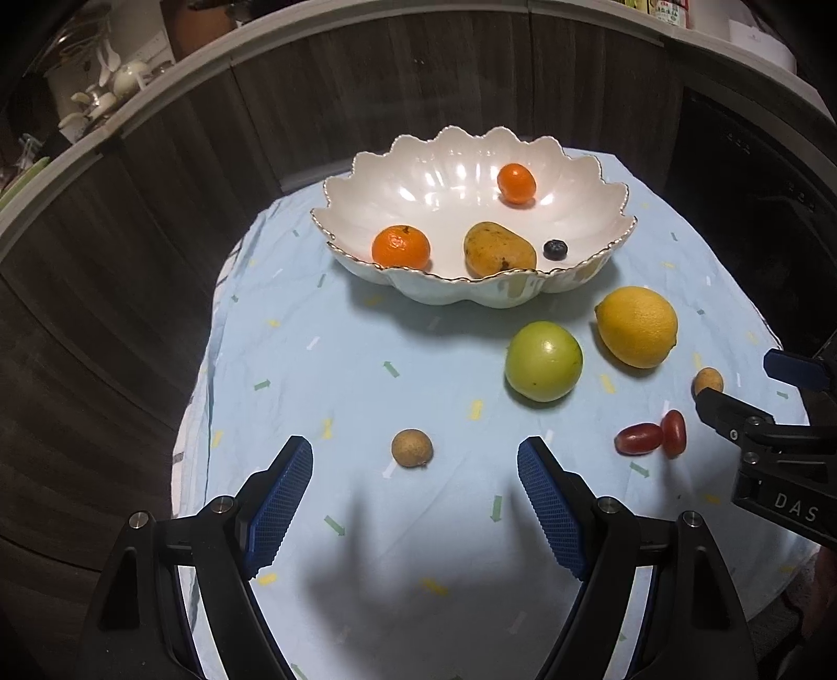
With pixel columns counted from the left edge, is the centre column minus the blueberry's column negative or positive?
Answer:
Negative
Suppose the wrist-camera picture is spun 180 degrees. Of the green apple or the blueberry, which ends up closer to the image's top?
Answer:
The green apple
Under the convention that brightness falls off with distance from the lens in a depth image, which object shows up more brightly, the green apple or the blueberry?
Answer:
The green apple
